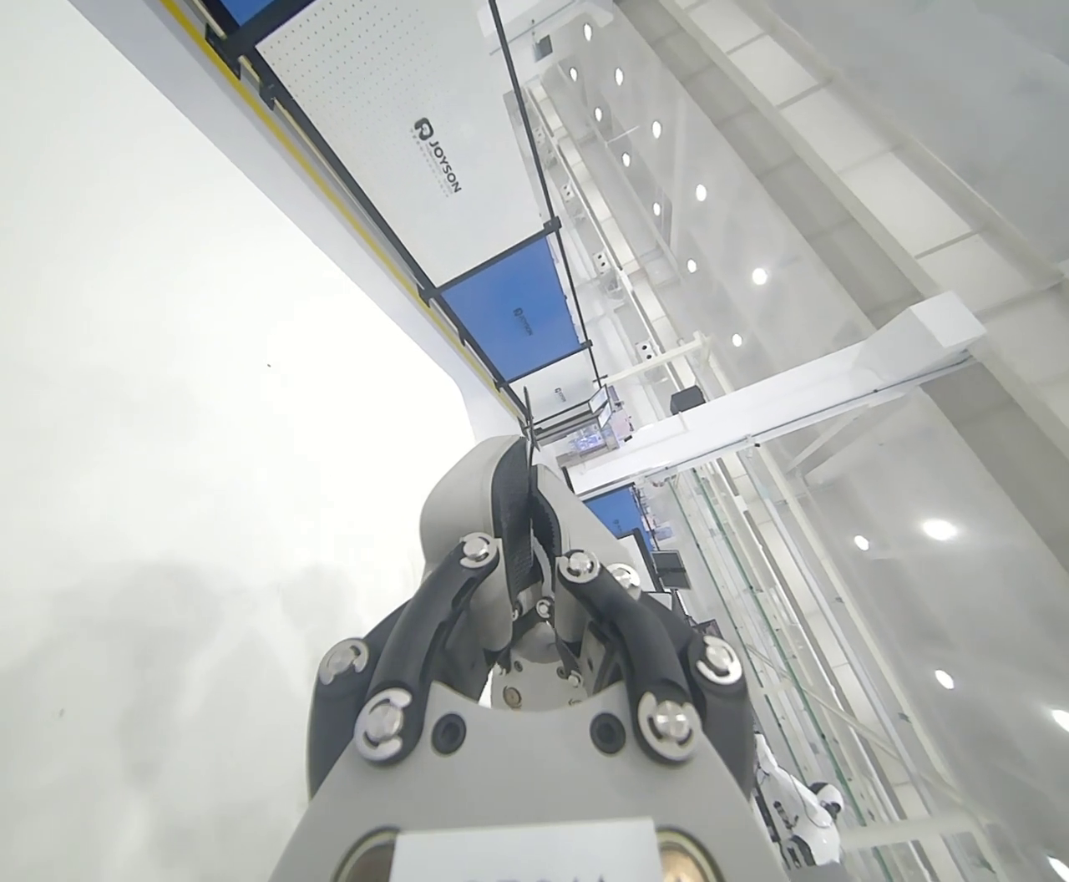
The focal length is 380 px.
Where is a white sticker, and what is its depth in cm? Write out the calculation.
Location: (603, 849)
Endpoints: (395, 849), (657, 849)
Apparent span = 657 - 395 = 262 px
Real span ≈ 3.5 cm
Distance from the camera = focal length · real span / apparent span = 380 · 3.5 / 262 = 5.1 cm
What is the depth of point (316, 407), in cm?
34.1
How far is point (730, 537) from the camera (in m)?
4.812
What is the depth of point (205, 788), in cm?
16.5
